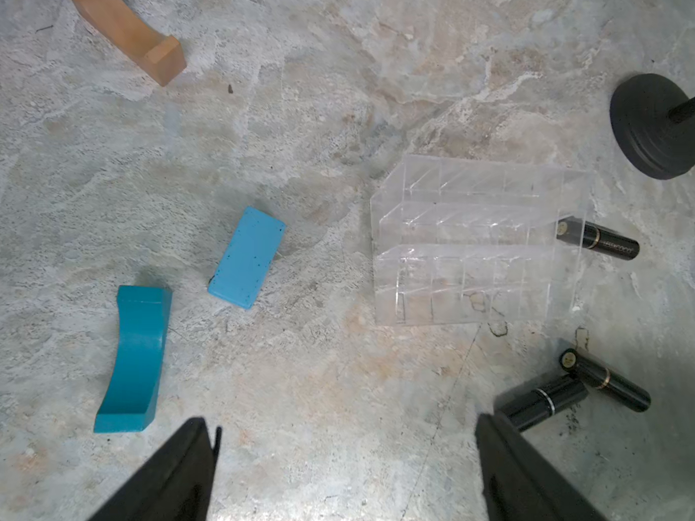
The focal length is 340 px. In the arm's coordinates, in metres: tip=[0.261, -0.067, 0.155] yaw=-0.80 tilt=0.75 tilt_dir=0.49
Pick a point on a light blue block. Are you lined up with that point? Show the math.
Light blue block: pixel (235, 282)
Going straight down, the gripper lands at: (292, 372)
Error right in the image ≈ -0.040 m
Error up in the image ≈ 0.053 m
Image right, in the arm's axes = (cos(yaw), sin(yaw)) = (cos(-0.80), sin(-0.80)) = (0.697, -0.717)
Image up, in the arm's axes = (-sin(yaw), cos(yaw)) = (0.717, 0.697)
Move = error right × image right + error up × image up = -0.040 × (0.697, -0.717) + 0.053 × (0.717, 0.697) = (0.010, 0.066) m
New position = tip + move = (0.261, -0.067) + (0.010, 0.066) = (0.271, -0.001) m
Length of the move = √(0.010² + 0.066²) = 0.067 m
Lined up (within 0.02 m)? 0.067 ≥ 0.02, so no
